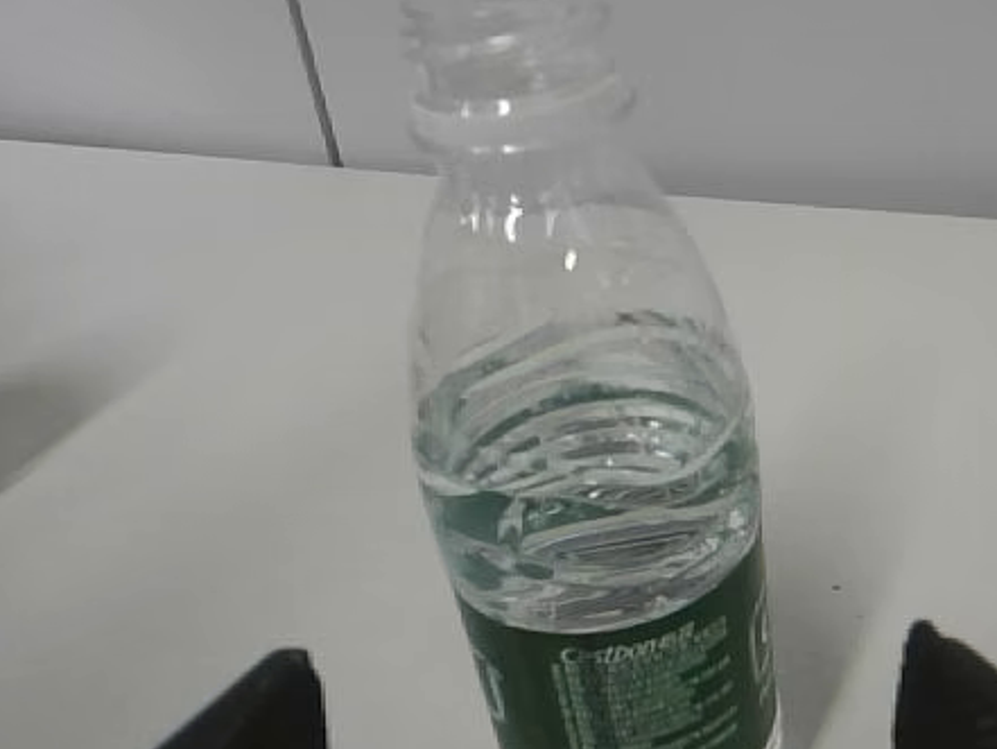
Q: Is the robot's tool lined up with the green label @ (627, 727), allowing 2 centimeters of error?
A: No.
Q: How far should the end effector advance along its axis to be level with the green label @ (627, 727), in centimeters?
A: Approximately 6.3 centimeters.
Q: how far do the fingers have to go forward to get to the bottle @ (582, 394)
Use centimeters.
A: Approximately 7.0 centimeters.
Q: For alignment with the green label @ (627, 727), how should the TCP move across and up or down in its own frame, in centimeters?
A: 0.4 centimeters to the right and 5.3 centimeters down.
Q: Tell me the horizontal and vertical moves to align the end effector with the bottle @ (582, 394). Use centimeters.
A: 0.3 centimeters to the left and 0.9 centimeters up.
